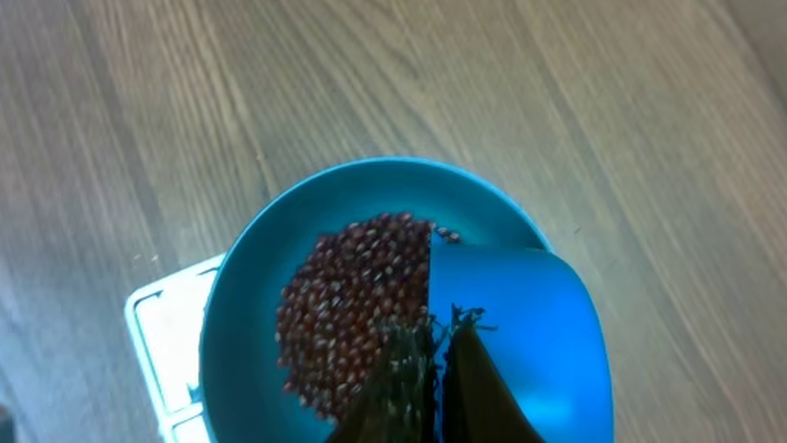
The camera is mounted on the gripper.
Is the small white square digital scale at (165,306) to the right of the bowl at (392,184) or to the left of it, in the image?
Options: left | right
left
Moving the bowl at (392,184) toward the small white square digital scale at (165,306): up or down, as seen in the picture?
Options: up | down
down
